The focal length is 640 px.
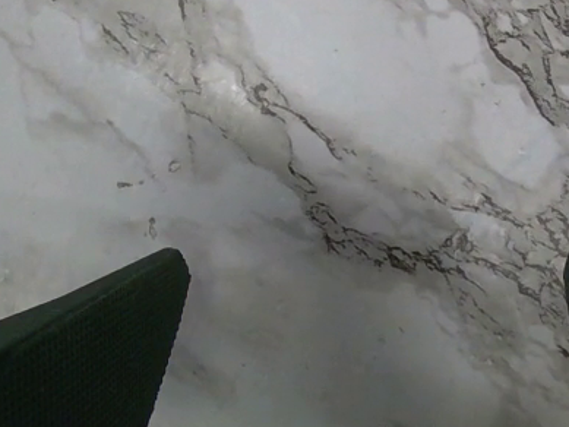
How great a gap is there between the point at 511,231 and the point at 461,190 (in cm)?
2.0

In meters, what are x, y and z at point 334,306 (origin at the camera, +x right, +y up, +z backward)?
(0.015, -0.027, -0.185)

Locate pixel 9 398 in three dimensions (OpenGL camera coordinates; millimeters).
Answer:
(-35, -24, -92)

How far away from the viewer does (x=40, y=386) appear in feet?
0.324

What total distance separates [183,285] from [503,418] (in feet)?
0.351

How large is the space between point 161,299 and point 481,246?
3.72 inches

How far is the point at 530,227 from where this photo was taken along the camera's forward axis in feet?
0.605

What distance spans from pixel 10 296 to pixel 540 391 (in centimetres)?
15.3

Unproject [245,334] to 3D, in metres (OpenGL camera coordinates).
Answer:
(-0.010, -0.034, -0.185)

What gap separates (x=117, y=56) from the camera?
0.581 feet

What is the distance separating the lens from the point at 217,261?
0.183 metres

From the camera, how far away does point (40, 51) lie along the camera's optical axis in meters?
0.177

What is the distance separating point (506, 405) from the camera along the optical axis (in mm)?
189

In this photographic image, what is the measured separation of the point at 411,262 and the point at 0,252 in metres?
0.110

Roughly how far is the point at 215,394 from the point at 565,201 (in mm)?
118

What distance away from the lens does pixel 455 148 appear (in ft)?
0.596

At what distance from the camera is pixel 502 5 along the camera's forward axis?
0.584 ft

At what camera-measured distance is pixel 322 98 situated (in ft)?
0.589
